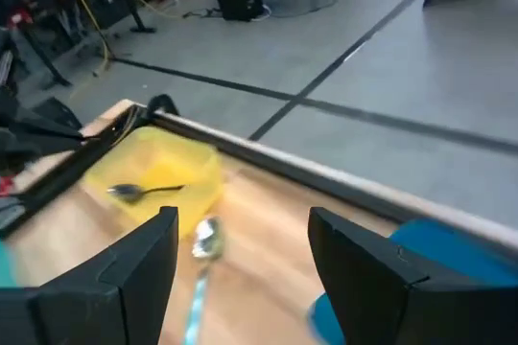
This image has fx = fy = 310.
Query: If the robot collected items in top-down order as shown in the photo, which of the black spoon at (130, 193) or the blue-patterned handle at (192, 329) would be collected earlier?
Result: the black spoon
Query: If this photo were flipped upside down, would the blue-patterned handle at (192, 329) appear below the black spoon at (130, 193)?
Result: no
